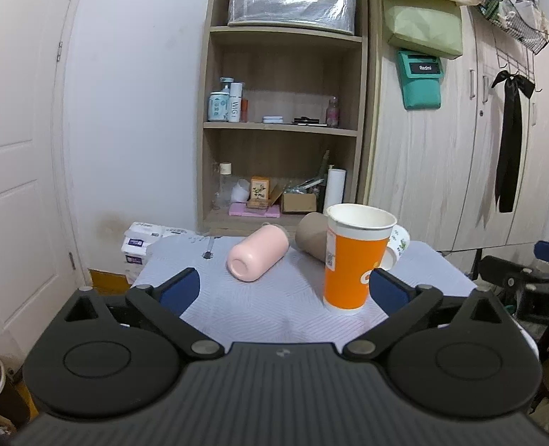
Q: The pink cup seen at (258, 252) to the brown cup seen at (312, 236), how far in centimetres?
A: roughly 11 cm
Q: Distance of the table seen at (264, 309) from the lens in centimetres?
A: roughly 33 cm
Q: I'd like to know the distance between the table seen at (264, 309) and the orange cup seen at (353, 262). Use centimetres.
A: roughly 13 cm
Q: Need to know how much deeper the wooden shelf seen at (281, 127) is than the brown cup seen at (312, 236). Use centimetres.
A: roughly 28 cm
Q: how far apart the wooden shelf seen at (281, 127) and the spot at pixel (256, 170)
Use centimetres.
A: roughly 32 cm
